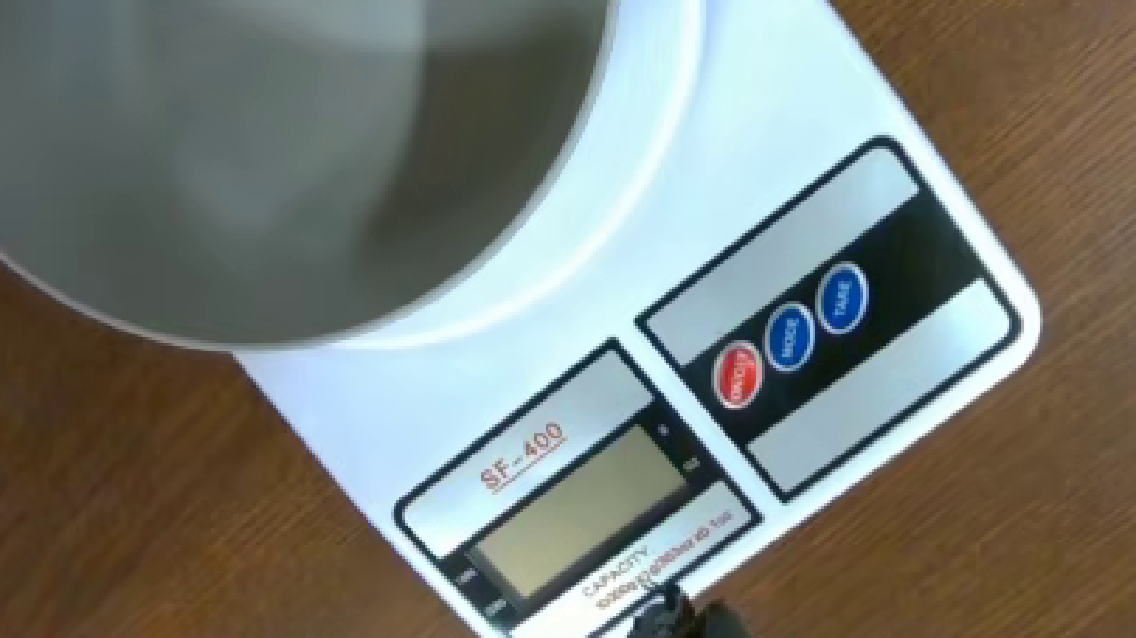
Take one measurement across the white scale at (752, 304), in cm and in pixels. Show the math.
Real size ≈ 15.1 cm
Edge pixels: (322, 462), (866, 57)
Apparent size = sqrt((866 - 322)^2 + (462 - 57)^2) = 678 px
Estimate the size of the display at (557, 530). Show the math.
Real size ≈ 5.0 cm
Edge pixels: (495, 577), (662, 453)
Apparent size = sqrt((662 - 495)^2 + (577 - 453)^2) = 208 px
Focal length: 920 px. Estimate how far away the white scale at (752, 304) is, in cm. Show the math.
Distance = focal length * real size / apparent size = 920 * 15.1 / 678 = 20.5 cm
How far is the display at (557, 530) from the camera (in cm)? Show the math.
Distance = focal length * real size / apparent size = 920 * 5.0 / 208 = 22.1 cm
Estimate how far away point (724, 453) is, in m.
0.210
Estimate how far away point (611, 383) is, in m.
0.205
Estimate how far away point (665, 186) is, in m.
0.195
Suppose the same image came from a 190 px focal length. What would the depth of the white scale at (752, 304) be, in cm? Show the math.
Distance = focal length * real size / apparent size = 190 * 15.1 / 678 = 4.2 cm
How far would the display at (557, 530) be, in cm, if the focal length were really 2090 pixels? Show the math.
Distance = focal length * real size / apparent size = 2090 * 5.0 / 208 = 50.2 cm
